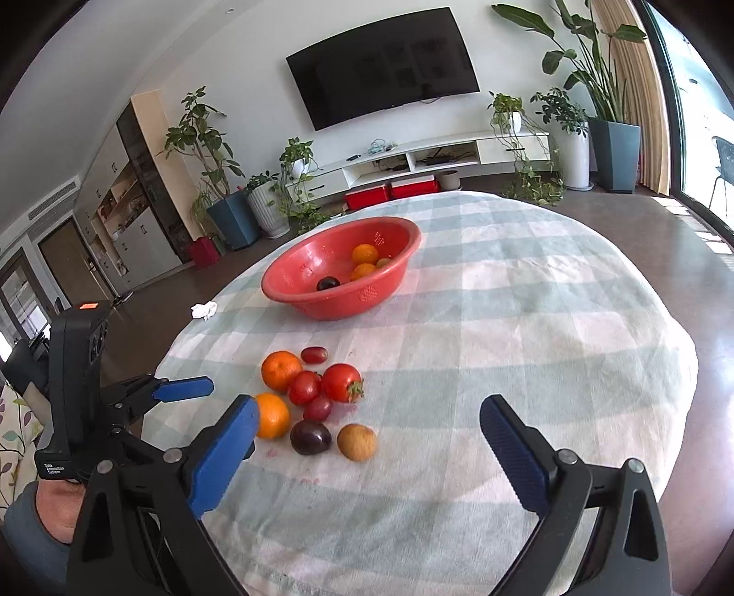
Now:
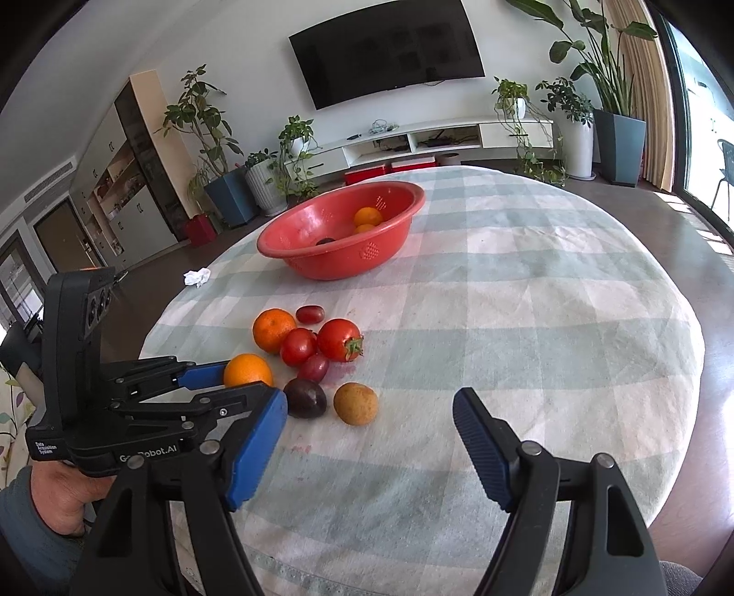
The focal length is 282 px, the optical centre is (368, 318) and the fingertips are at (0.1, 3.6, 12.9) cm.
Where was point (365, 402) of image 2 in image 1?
[365, 442]
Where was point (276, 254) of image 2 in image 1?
[280, 298]
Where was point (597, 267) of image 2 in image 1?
[588, 298]
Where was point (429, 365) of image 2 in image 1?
[424, 404]
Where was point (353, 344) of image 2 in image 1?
[355, 387]
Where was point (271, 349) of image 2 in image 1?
[279, 389]
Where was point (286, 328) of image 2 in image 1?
[292, 370]
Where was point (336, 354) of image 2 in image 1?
[339, 396]
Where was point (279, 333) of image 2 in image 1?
[286, 374]
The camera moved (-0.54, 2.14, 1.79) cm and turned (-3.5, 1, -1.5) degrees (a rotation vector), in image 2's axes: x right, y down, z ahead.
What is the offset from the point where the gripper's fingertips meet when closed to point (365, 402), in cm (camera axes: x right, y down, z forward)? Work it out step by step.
Same point in image 1: (365, 442)
Lens distortion: too large to triangulate
Estimated depth ~ 16.0 cm
Right of the camera ~ -0.1 cm
Down from the camera ~ 4.9 cm
From the fingertips = (right, down, depth) - fingertips = (-0.1, 4.9, 16.0) - (0.1, 3.6, 12.9) = (-0.2, 1.3, 3.1) cm
Would closing now pinch that exact spot? no
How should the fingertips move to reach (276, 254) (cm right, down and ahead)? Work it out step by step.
Same point in image 1: (280, 298)
Lens distortion: too large to triangulate
Estimated depth ~ 24.7 cm
Right of the camera ~ -8.5 cm
Down from the camera ~ -5.9 cm
From the fingertips = (right, down, depth) - fingertips = (-8.5, -5.9, 24.7) - (0.1, 3.6, 12.9) = (-8.6, -9.5, 11.8) cm
Would closing now pinch that exact spot? no
